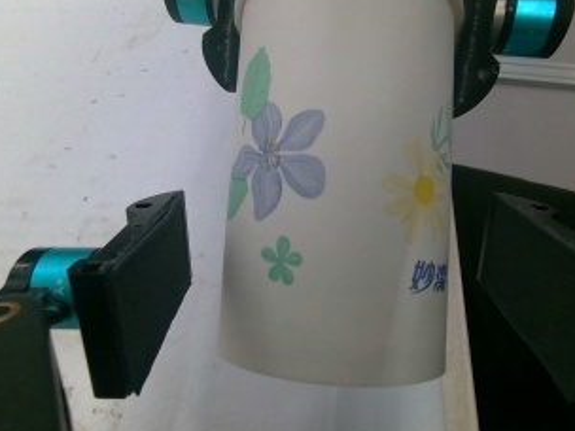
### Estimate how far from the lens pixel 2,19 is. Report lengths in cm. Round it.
About 35 cm.

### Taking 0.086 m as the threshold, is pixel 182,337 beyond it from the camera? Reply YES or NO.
YES

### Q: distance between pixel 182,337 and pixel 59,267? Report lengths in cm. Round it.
Approximately 13 cm.

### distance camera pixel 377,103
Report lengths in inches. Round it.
3 in or so.

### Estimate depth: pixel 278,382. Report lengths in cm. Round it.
It's roughly 19 cm from the lens.

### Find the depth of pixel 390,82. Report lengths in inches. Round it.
Looks like 3 in.

